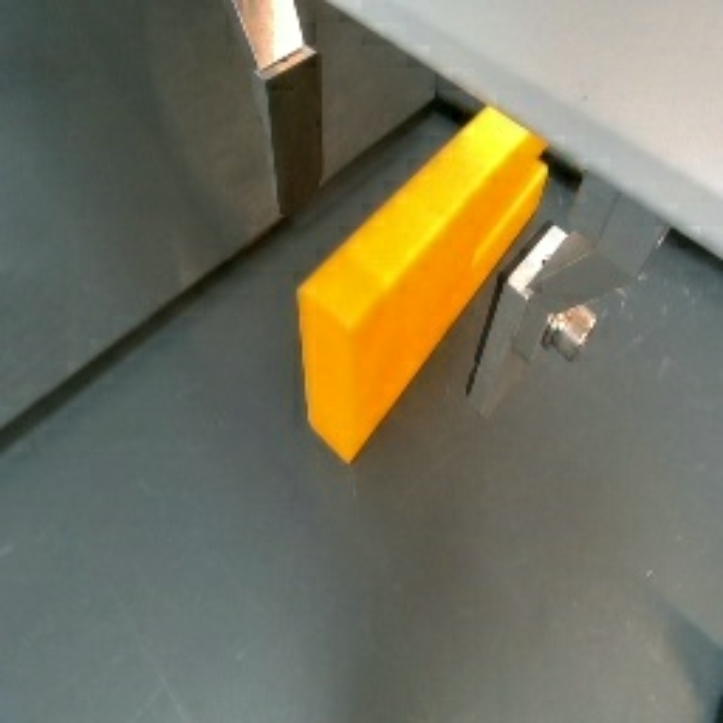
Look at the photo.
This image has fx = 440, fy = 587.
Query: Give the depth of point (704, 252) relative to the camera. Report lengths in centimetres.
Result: 21.7 centimetres
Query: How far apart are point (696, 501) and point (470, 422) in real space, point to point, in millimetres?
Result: 79 millimetres
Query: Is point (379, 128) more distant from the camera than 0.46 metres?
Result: no
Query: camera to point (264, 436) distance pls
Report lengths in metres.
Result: 0.162 metres
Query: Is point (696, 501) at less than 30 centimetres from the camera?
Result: yes
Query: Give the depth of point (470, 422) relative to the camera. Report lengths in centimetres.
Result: 16.7 centimetres
